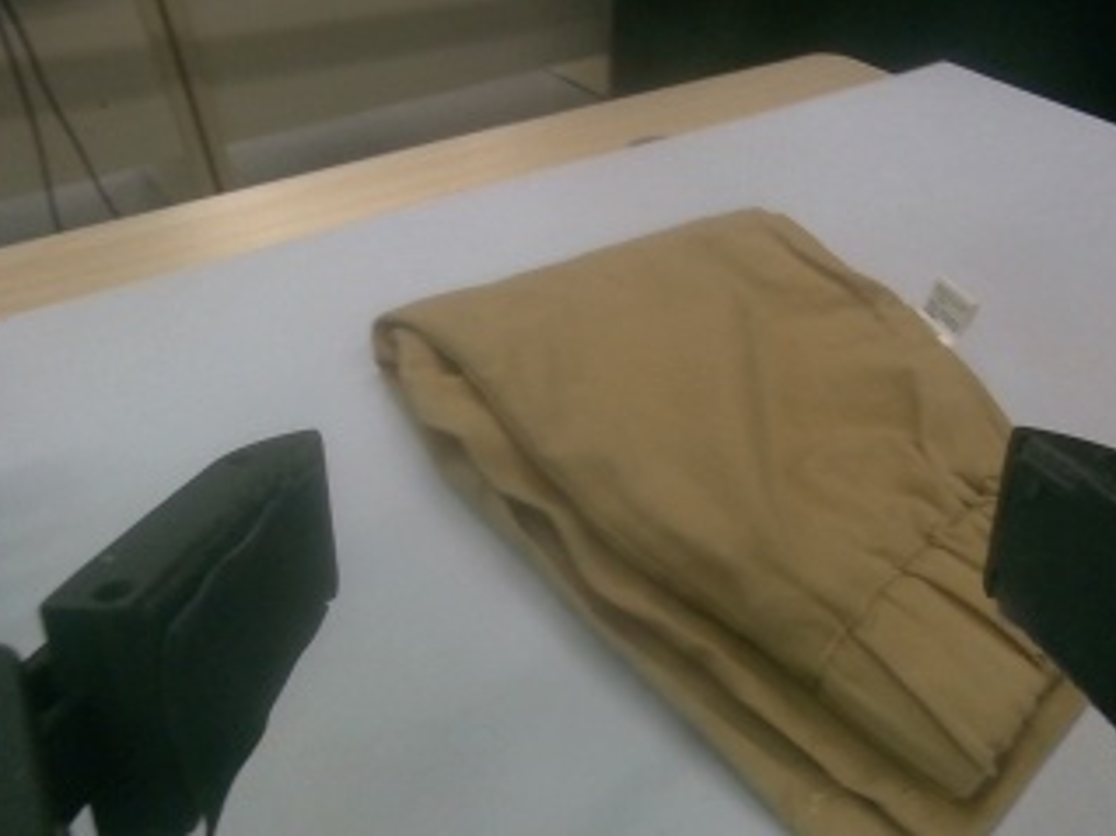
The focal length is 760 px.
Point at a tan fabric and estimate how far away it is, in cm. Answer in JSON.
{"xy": [701, 414], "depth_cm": 22.8}
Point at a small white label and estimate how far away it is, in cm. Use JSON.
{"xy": [949, 309], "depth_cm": 26.6}
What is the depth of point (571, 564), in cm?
21.0
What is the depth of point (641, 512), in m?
0.202
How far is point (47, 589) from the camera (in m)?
0.210
